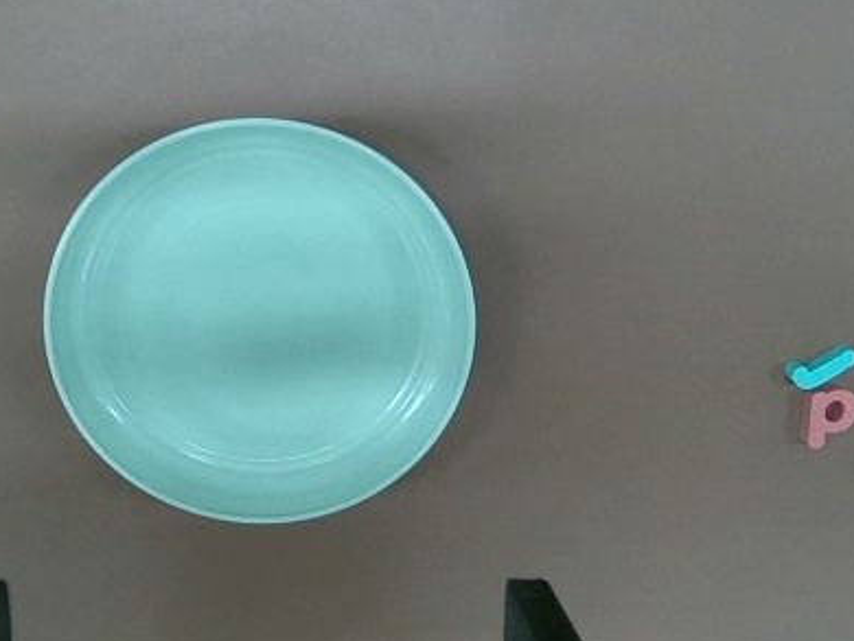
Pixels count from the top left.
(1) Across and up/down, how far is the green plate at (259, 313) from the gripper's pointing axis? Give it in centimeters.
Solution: Left by 1.6 cm, up by 2.4 cm
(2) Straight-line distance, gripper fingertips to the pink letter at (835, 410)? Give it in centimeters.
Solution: 38.6 cm
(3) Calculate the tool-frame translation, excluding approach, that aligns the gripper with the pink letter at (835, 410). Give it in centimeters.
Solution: Right by 27.8 cm, down by 2.9 cm
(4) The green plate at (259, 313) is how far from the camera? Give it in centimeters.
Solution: 40.9 cm
